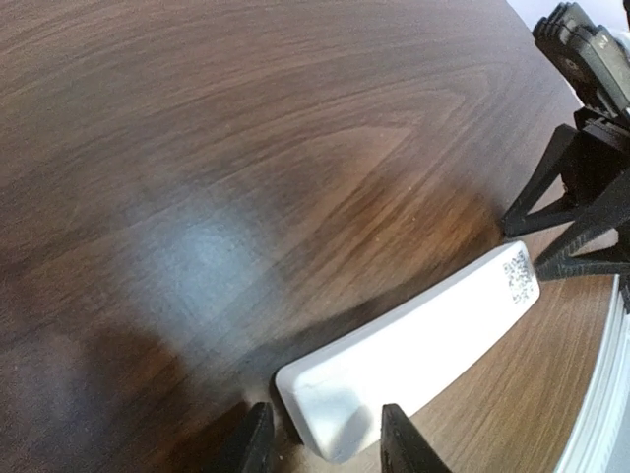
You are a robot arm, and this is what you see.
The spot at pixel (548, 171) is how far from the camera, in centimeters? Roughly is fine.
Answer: 16
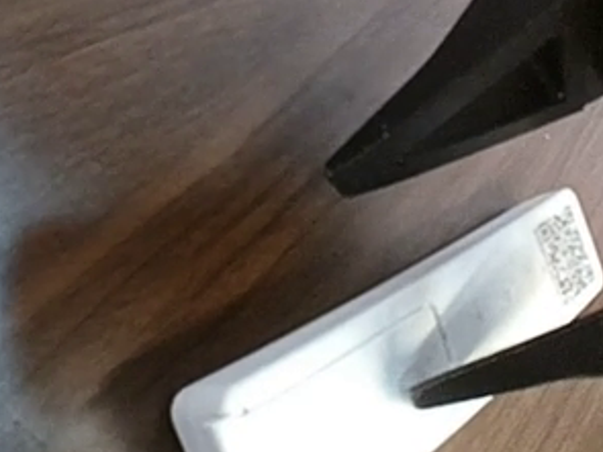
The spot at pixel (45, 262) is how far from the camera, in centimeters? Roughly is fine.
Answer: 12
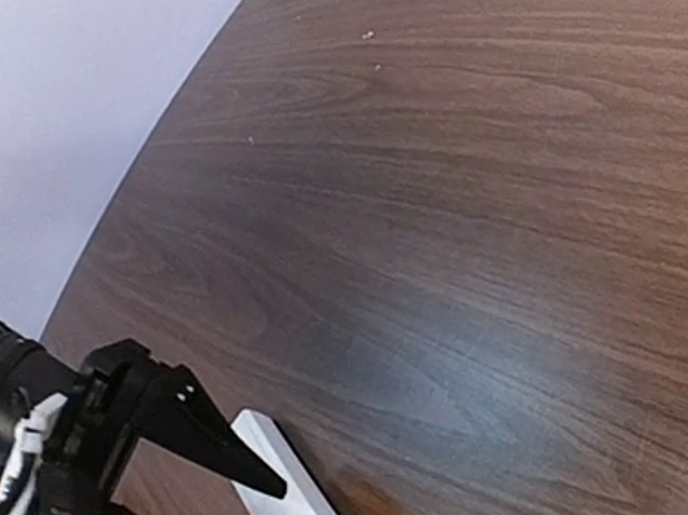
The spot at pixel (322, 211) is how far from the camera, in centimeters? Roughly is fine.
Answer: 42
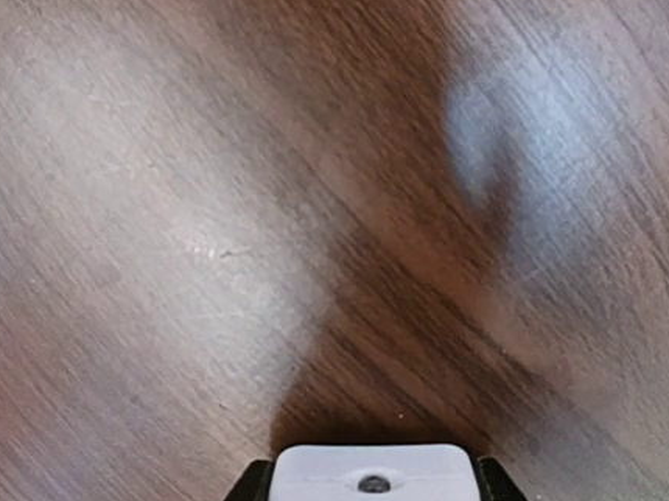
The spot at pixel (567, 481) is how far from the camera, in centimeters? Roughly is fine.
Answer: 9
